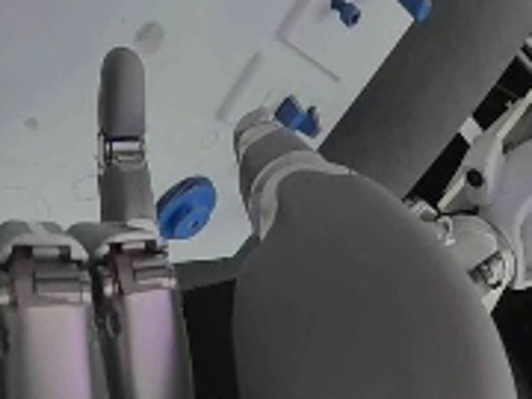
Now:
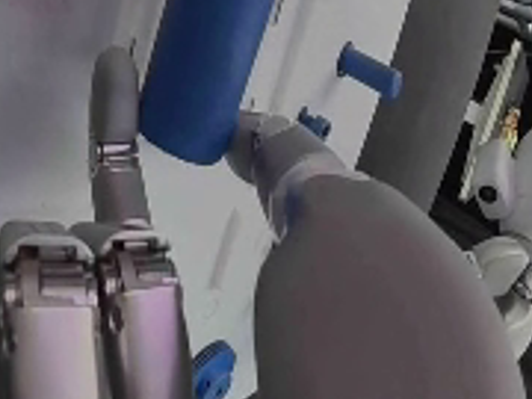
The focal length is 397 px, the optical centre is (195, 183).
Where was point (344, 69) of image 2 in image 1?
out of view
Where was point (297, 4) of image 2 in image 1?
out of view
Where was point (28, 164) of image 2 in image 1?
out of view
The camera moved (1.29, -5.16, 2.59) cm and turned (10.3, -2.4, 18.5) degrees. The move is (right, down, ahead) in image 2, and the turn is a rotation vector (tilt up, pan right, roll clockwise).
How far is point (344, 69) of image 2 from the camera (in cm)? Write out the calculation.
In image 1: out of view, so can't triangulate
Depth ≈ 25.2 cm
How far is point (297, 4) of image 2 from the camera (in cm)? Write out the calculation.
In image 1: out of view, so can't triangulate
Depth ≈ 21.4 cm
